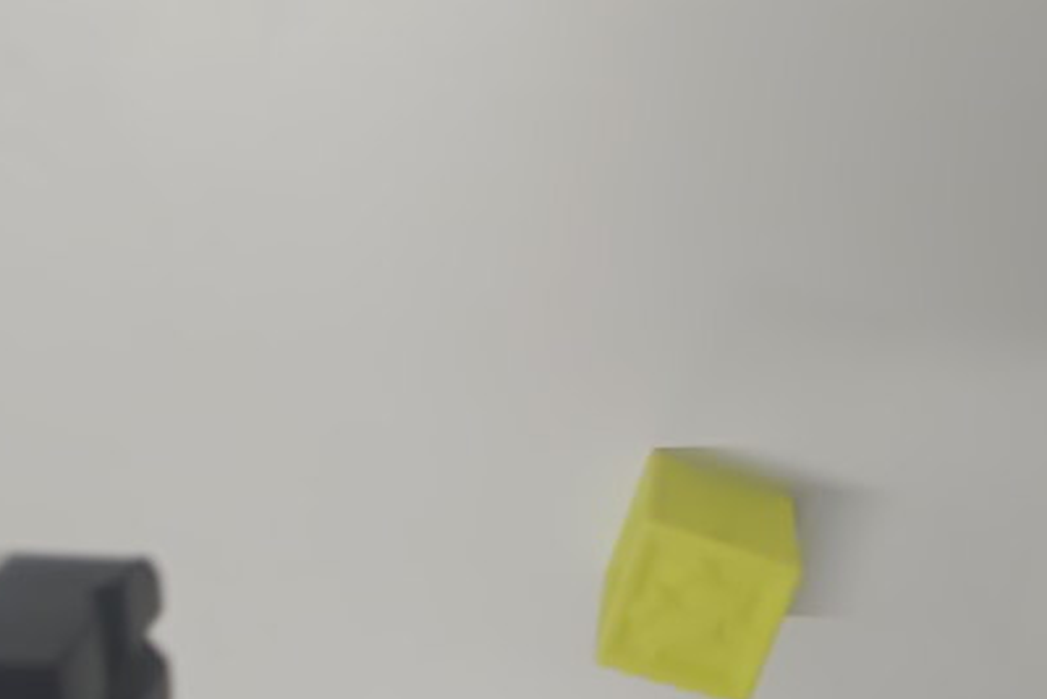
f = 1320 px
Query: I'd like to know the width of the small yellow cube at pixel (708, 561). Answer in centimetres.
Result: 5.8 centimetres.
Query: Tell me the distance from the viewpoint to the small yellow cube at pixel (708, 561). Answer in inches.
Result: 16.9 inches.
